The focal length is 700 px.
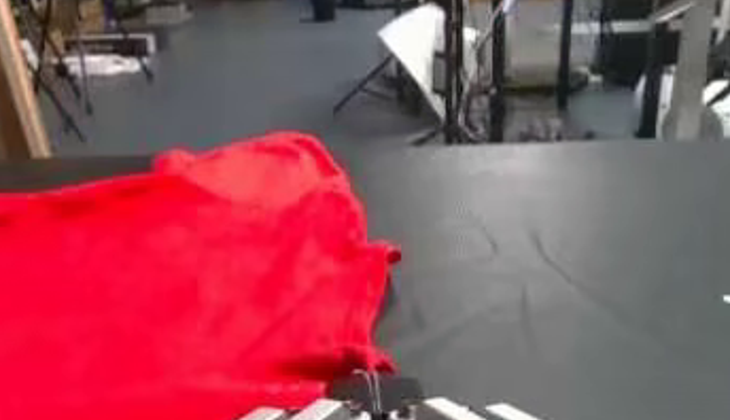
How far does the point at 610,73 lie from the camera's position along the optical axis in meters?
3.704

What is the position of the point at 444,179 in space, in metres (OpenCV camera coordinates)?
(0.060, -0.023, 0.541)

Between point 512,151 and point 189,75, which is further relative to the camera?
point 189,75

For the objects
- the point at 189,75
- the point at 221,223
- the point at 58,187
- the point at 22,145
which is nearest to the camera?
the point at 221,223

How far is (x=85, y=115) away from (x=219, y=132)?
2.898 ft

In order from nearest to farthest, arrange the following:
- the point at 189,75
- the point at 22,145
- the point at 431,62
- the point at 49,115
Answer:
the point at 22,145
the point at 431,62
the point at 49,115
the point at 189,75

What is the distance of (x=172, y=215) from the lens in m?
0.470

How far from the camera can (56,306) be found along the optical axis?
37.0 cm

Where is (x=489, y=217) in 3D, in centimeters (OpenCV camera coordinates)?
(8.3, 0.5, 47.7)

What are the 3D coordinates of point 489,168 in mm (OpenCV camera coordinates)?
(97, -32, 554)

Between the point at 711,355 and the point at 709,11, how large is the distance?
4.477ft

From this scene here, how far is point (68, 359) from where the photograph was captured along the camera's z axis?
12.67 inches

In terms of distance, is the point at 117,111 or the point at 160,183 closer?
the point at 160,183

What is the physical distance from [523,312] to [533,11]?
403.9 centimetres

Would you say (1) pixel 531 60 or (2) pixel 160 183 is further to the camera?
(1) pixel 531 60

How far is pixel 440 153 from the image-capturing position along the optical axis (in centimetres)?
58.7

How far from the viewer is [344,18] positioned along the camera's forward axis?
18.891 feet

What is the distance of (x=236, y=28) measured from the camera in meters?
5.580

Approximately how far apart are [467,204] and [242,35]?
16.958 ft

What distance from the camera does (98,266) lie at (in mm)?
412

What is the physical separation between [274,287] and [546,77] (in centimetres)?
342.6

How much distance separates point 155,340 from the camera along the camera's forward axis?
33.8 centimetres

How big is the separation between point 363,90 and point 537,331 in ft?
11.378
